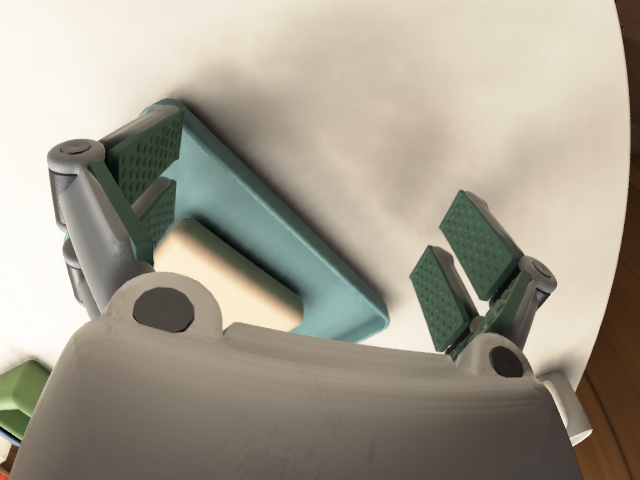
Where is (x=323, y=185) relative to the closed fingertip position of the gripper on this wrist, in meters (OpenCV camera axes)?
(0.005, -0.012, 0.028)

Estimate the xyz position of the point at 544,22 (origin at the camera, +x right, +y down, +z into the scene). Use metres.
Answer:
(0.108, -0.105, 0.104)

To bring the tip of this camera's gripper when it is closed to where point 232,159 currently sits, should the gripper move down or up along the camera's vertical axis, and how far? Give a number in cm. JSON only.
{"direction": "up", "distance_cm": 2.1}

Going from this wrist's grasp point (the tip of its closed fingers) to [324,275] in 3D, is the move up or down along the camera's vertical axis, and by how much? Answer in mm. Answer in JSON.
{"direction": "down", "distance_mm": 36}

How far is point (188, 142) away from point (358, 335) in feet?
0.504

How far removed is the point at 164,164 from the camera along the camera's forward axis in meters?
0.101

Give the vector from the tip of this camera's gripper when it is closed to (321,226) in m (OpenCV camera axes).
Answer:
(0.004, 0.008, 0.042)

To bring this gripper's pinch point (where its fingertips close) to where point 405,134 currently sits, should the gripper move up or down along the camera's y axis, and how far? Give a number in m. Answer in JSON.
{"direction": "up", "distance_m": 0.034}

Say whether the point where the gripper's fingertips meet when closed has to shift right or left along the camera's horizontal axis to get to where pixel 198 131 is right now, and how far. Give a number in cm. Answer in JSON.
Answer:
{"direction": "left", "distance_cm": 4.8}

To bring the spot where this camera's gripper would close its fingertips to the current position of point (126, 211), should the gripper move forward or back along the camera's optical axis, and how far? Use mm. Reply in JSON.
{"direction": "back", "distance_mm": 77}

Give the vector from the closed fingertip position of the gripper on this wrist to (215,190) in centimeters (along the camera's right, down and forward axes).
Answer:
(-4.9, -1.0, 2.5)

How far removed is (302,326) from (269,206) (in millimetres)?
103

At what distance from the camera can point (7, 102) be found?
11.3 centimetres

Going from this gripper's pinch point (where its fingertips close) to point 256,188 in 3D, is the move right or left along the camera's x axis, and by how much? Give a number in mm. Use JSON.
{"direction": "left", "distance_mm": 25}

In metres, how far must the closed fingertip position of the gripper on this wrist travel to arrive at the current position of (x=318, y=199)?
0.033

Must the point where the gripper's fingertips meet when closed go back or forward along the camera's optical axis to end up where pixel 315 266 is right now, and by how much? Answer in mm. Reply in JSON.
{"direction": "forward", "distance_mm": 54}

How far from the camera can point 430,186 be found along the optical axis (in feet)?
0.517

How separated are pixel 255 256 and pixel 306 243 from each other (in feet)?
0.125

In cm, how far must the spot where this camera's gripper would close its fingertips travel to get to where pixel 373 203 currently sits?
4.6

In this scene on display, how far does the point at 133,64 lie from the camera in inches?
4.57
